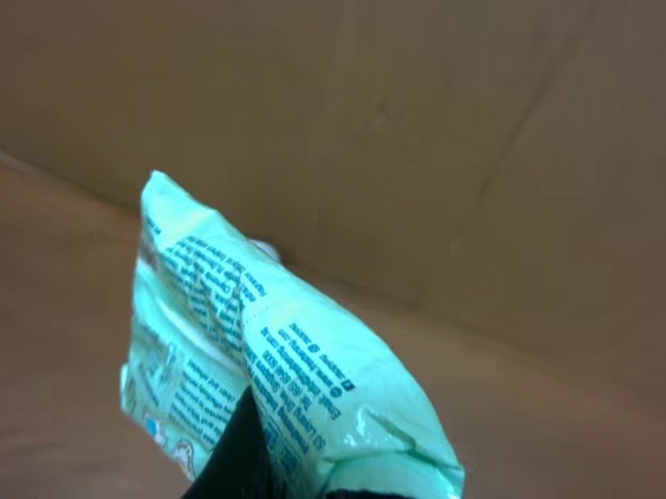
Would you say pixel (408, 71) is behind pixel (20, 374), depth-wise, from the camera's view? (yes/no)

No

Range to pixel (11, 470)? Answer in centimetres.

About 34.2 centimeters

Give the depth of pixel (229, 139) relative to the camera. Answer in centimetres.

About 40.9 centimeters

